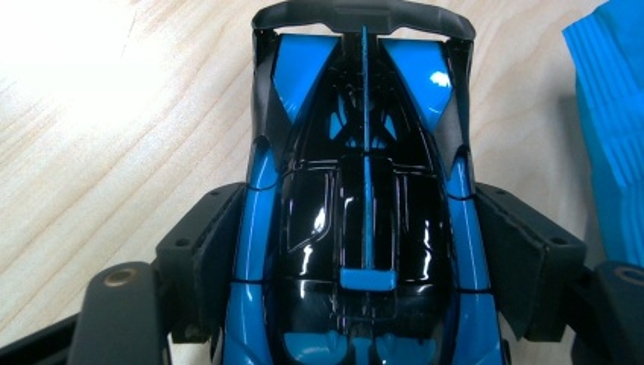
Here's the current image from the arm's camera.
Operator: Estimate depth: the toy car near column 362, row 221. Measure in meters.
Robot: 0.073 metres
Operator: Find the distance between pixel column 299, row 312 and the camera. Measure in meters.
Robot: 0.070 metres
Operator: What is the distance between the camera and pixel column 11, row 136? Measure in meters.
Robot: 0.122 metres
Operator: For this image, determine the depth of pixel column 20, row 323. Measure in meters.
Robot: 0.096 metres
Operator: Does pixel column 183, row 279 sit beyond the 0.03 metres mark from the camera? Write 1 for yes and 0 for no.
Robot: 1
